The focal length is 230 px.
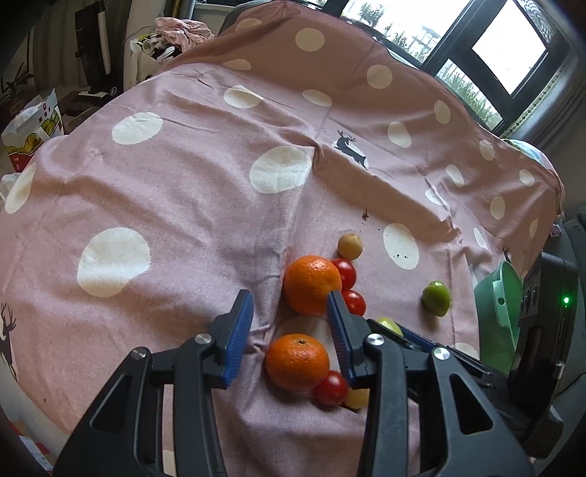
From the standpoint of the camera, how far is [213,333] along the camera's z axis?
0.08m

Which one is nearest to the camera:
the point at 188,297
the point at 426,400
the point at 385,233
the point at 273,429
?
the point at 426,400

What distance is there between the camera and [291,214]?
19.0 cm

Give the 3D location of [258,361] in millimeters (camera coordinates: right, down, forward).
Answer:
(-22, 76, 124)

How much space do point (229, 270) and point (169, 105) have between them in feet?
0.86

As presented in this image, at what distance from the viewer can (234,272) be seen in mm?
166

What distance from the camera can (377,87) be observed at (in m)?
0.43

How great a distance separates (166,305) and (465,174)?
69.5 centimetres

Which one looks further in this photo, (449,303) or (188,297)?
(449,303)

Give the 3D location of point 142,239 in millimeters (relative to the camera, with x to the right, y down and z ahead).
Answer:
(-127, -1, 158)

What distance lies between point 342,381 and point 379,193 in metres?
0.23

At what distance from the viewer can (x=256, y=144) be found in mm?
248

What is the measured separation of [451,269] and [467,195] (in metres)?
0.36

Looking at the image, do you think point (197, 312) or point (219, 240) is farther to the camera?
point (219, 240)

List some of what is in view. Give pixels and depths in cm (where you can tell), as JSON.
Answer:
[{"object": "tan fruit", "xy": [350, 246], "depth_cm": 21.6}, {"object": "green fruit", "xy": [436, 298], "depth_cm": 22.0}, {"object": "green bin", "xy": [498, 323]}]

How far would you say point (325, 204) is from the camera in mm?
259

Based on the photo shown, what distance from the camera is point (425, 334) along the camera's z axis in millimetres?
216

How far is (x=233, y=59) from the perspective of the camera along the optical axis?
0.39 meters
